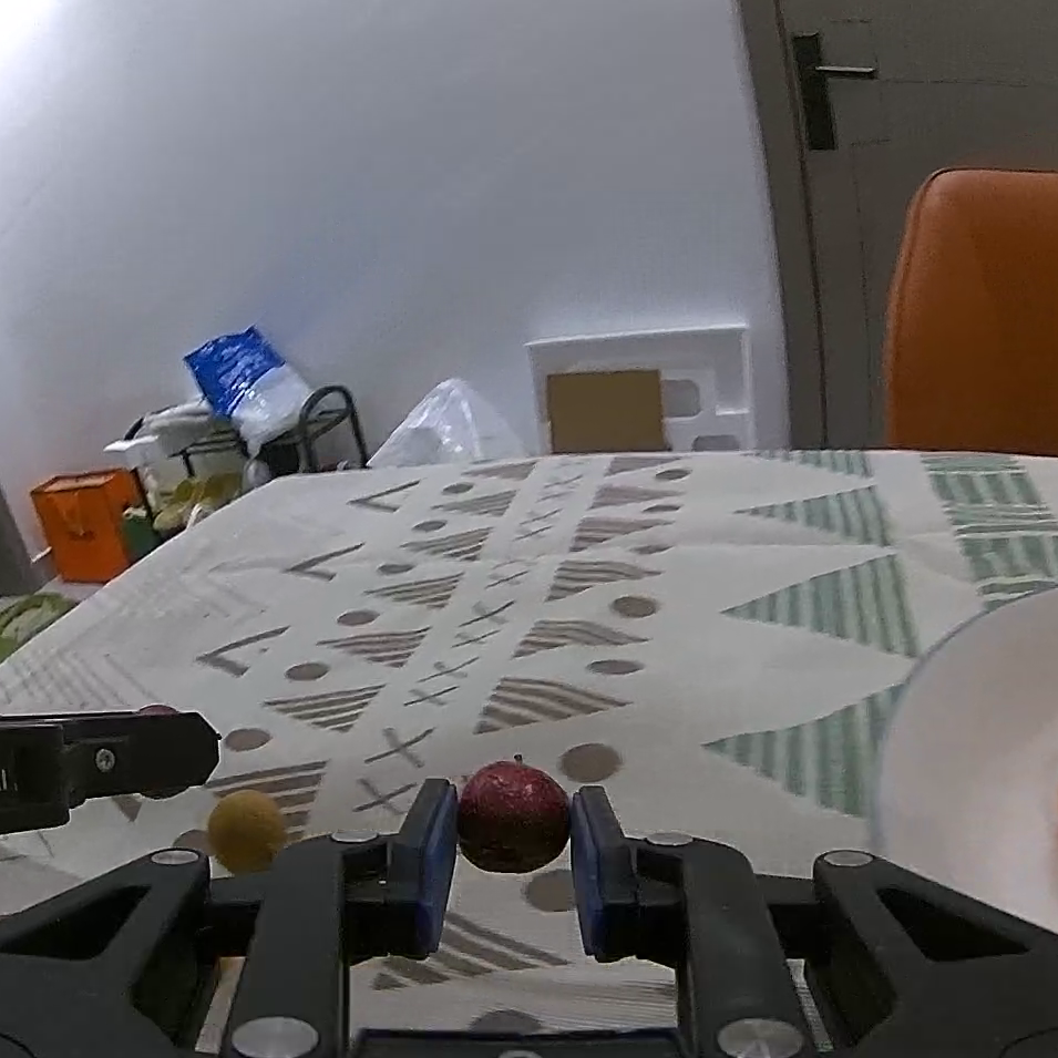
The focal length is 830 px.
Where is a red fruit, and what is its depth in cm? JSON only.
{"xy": [514, 817], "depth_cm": 12.2}
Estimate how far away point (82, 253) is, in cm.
198.5
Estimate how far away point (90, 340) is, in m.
2.13
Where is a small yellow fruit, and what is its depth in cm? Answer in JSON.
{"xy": [245, 828], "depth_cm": 23.1}
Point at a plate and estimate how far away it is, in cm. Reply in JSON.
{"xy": [1040, 637], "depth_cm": 21.6}
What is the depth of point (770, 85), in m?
1.28
